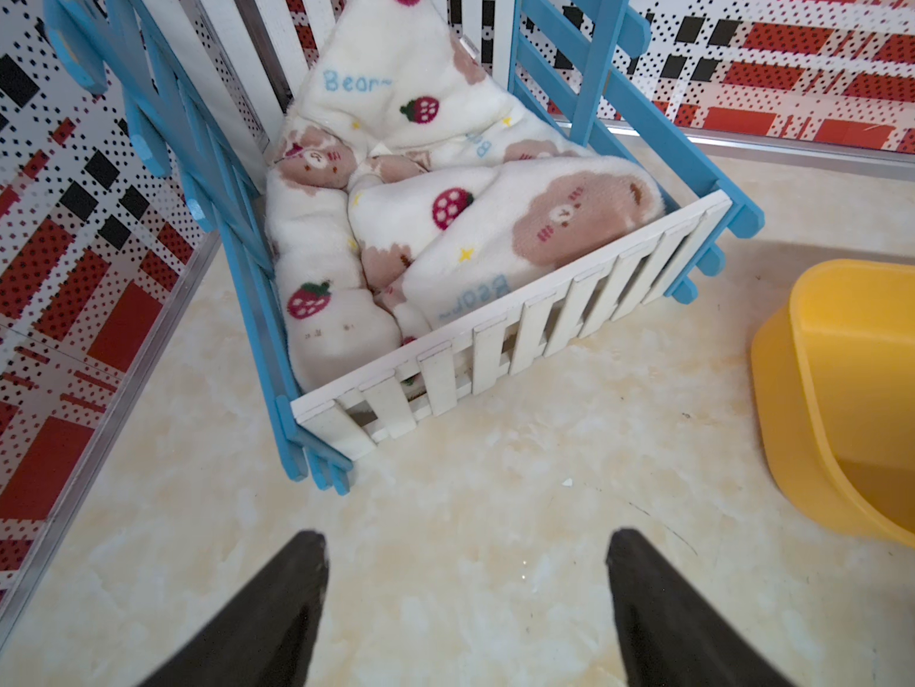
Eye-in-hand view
fingertips to the blanket at <434, 196> (millimetres) = 232
remaining stroke from the fingertips to the yellow storage box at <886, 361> (millimetres) = 191
the yellow storage box left or right of hand = right
